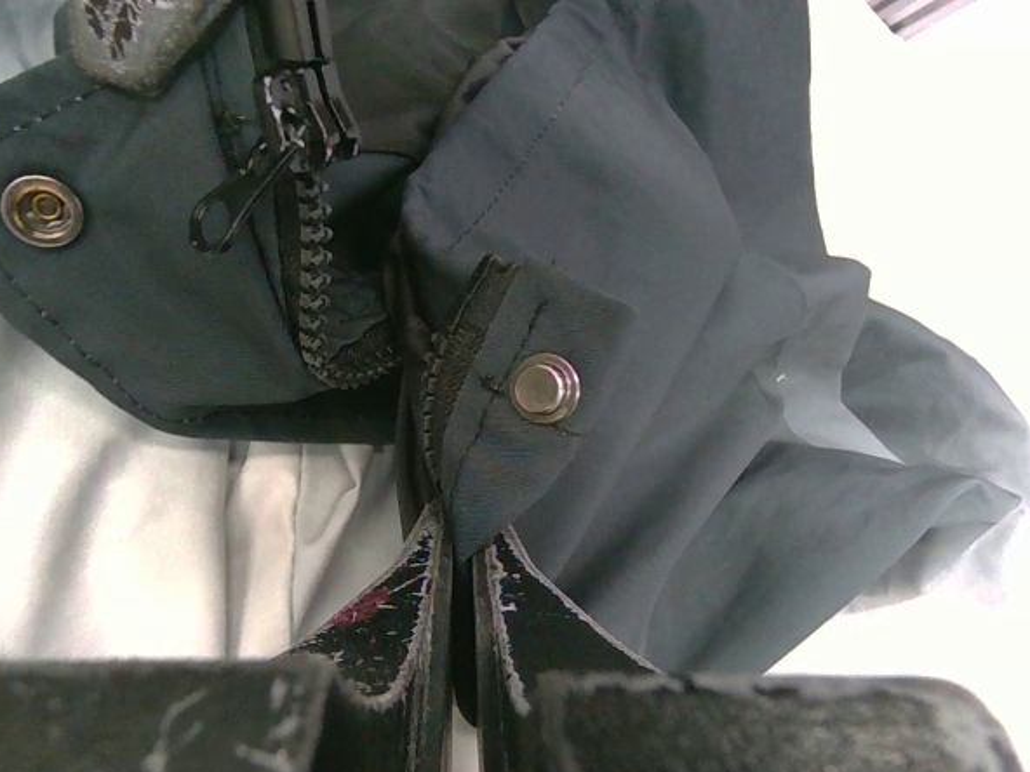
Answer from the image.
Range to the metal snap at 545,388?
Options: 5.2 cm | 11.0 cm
11.0 cm

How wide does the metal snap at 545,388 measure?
1.0 cm

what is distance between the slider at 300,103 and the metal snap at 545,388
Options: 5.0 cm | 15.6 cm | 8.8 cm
5.0 cm

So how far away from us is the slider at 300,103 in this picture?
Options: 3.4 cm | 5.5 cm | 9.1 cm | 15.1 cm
9.1 cm

